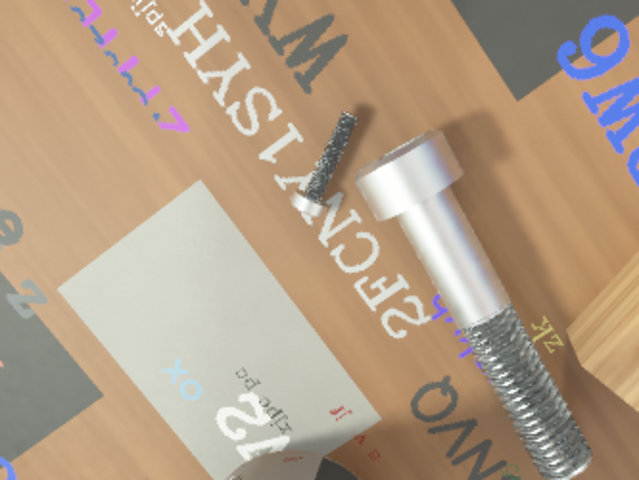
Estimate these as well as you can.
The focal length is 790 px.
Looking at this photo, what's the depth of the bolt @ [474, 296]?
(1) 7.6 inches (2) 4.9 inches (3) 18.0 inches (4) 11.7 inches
(1) 7.6 inches
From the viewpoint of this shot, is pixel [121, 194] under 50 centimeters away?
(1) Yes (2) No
(1) Yes
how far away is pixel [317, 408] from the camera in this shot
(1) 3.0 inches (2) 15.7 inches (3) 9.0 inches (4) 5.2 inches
(3) 9.0 inches
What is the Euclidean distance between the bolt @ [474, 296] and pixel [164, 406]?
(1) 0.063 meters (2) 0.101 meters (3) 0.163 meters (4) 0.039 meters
(2) 0.101 meters
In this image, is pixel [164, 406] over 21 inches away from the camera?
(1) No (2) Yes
(1) No
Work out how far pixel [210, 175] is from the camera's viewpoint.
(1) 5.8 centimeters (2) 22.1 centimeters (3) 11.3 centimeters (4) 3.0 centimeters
(2) 22.1 centimeters
